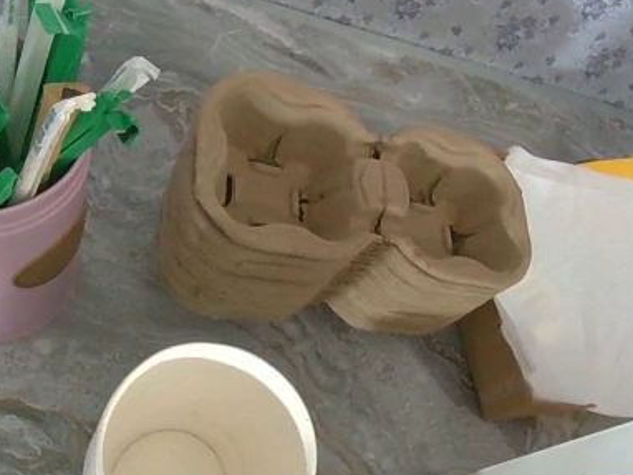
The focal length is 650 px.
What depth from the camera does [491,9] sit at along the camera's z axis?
0.644 meters

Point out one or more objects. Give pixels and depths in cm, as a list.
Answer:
- paper cups (202,455): 35.0 cm

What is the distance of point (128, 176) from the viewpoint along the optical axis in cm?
47.9

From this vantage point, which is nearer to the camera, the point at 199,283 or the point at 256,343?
the point at 199,283

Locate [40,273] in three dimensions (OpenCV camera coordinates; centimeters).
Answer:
(-14.2, 1.9, 34.0)

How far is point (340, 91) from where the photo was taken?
1.937 ft

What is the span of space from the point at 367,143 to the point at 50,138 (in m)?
0.193

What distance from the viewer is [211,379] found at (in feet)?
0.961

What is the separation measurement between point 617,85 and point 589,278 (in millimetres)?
317

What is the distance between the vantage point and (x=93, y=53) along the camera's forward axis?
520mm

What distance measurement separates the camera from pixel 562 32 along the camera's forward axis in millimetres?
668

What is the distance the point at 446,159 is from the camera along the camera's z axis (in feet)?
1.360

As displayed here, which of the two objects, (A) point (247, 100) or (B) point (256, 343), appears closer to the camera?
(A) point (247, 100)

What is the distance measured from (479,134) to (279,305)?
1.072ft

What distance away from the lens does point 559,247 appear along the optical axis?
532 millimetres

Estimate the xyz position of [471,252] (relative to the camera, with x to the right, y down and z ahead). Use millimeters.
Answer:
(101, 10, 421)

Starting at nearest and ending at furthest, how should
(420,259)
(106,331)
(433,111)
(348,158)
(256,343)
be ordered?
(420,259)
(348,158)
(106,331)
(256,343)
(433,111)

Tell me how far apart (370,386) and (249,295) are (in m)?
0.141
